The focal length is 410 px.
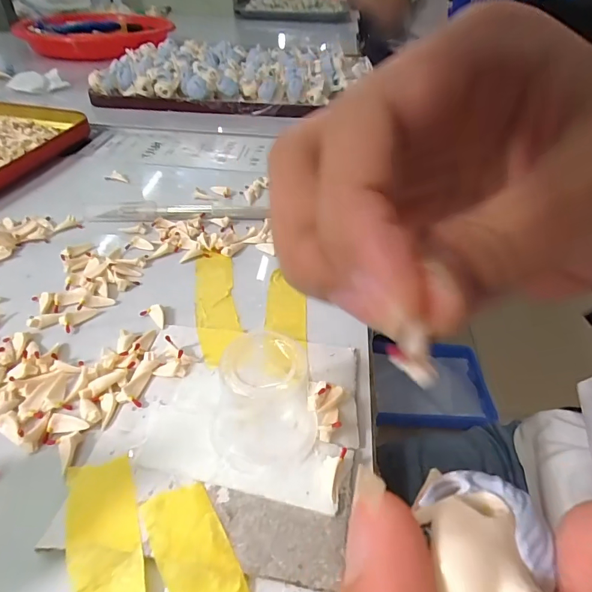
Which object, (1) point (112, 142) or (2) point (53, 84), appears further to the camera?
(2) point (53, 84)

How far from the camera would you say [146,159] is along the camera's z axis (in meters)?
0.336

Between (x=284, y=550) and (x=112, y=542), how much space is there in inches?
1.99

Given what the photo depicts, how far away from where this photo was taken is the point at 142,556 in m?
0.118

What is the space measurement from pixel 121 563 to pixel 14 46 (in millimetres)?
860

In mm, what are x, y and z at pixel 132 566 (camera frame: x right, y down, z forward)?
(-46, 77, 116)

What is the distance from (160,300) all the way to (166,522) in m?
0.109

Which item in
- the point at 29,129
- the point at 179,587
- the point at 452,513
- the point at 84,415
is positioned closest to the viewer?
the point at 452,513

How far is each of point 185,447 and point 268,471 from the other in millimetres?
30

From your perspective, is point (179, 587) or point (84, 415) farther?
point (84, 415)

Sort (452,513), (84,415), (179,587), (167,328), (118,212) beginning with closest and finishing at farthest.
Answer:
(452,513), (179,587), (84,415), (167,328), (118,212)

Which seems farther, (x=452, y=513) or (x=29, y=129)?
(x=29, y=129)

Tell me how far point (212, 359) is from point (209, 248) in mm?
86

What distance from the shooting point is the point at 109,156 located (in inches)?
13.30

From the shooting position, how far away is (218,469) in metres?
0.135

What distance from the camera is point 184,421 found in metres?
0.149

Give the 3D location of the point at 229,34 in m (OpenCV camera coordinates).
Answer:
(-0.154, -0.607, 0.948)

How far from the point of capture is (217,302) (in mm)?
205

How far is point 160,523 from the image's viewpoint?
12.4 centimetres

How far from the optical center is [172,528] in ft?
0.405

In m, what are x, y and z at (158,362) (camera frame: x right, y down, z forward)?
(-0.057, 0.028, 0.170)

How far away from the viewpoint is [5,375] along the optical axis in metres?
0.166
